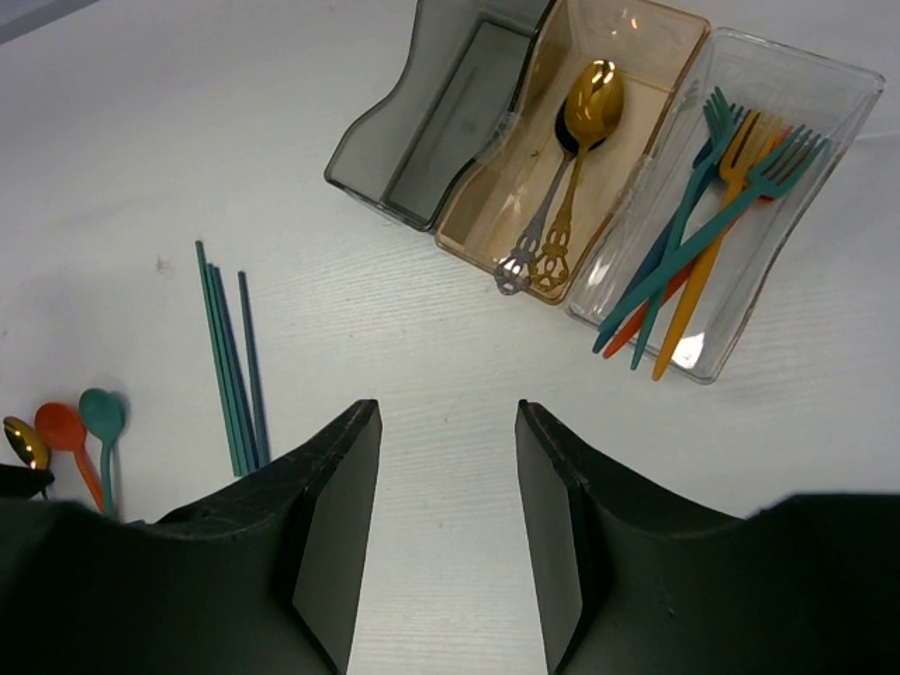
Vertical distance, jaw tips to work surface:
20 cm
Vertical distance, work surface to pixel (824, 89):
4 cm
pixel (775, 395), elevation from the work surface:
0 cm
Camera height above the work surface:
35 cm
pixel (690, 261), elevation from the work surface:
5 cm
